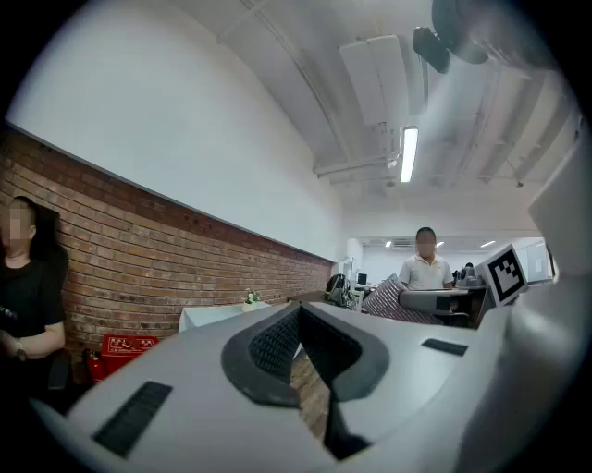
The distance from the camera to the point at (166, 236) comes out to 0.7 m.
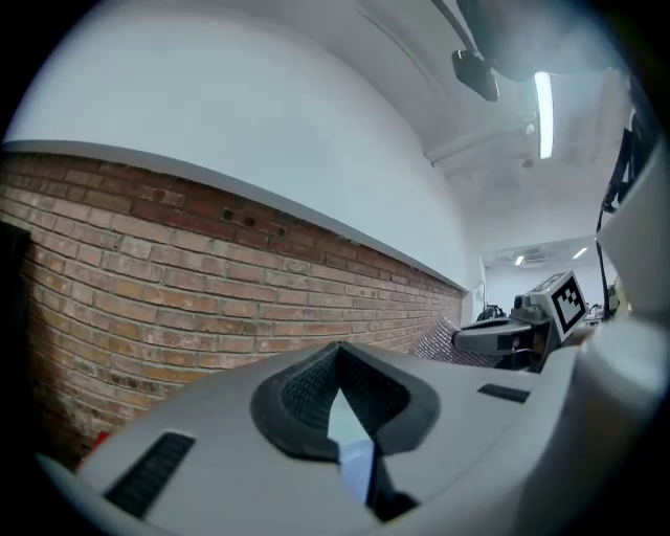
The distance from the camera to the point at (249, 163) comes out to 0.4 m.
